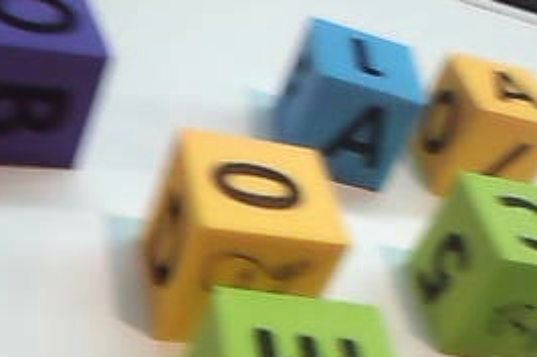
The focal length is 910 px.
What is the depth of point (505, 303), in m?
0.33
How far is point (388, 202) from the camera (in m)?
0.41
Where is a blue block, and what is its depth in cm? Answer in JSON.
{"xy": [350, 105], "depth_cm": 38.3}
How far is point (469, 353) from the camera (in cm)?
34.6
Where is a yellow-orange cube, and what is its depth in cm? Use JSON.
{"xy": [247, 208], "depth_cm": 28.0}
